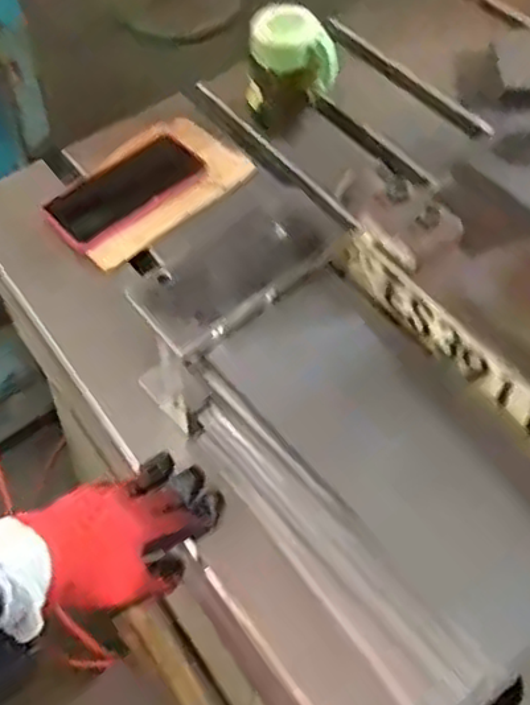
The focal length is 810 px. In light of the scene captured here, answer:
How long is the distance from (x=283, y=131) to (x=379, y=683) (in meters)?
0.518

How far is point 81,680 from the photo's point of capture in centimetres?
141.6

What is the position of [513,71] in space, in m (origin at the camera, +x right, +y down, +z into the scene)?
(0.265, -0.301, 0.869)

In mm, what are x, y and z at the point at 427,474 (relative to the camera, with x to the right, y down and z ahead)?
(122, 90, 648)

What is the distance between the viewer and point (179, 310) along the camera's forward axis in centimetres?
58.9

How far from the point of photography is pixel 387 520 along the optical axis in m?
0.652

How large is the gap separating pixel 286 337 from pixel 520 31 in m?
0.525

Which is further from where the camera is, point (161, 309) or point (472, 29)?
point (472, 29)

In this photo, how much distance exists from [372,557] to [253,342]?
7.42 inches

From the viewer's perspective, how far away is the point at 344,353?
631 mm

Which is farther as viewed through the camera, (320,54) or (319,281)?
(320,54)

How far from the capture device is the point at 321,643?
650 mm

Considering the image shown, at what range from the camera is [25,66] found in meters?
1.041

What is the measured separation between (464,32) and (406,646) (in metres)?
0.713

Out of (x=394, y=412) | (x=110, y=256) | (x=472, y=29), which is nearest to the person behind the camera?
(x=394, y=412)

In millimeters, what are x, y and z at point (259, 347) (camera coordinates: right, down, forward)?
(-5, -5, 623)

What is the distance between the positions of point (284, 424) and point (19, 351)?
114.6 cm

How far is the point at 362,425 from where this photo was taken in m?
0.644

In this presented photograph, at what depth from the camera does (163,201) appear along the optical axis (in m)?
0.794

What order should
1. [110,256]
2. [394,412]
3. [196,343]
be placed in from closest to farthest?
1. [196,343]
2. [394,412]
3. [110,256]

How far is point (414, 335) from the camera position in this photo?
625 millimetres

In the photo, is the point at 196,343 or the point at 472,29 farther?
the point at 472,29

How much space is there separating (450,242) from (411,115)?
1.422 feet
